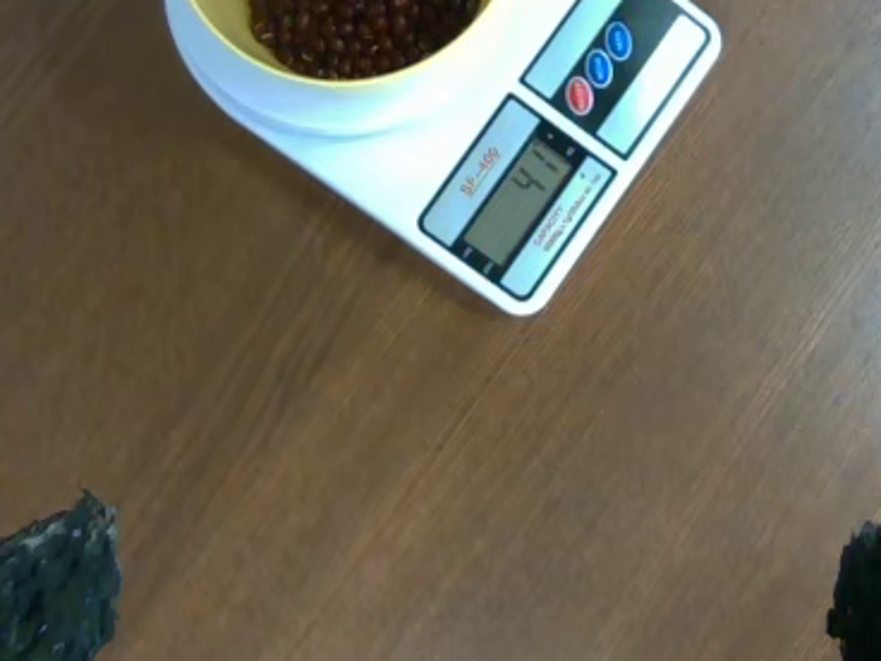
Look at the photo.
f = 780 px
Q1. sideways offset the display at (539,173) vs gripper
Answer in inches. Reply in plain English.
A1. 0.8 inches to the right, roughly.

Q2. What's the left-right, up-down, front-back correction to get the jaws on the bowl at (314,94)? Answer in inches. Reply in plain English.
A2. Should be 2.4 inches to the left, 0.5 inches up and 7.8 inches forward.

Q3. Distance the end effector must still advance to draw even with the display at (539,173)? Answer in inches. Reply in plain English.
A3. About 9.3 inches.

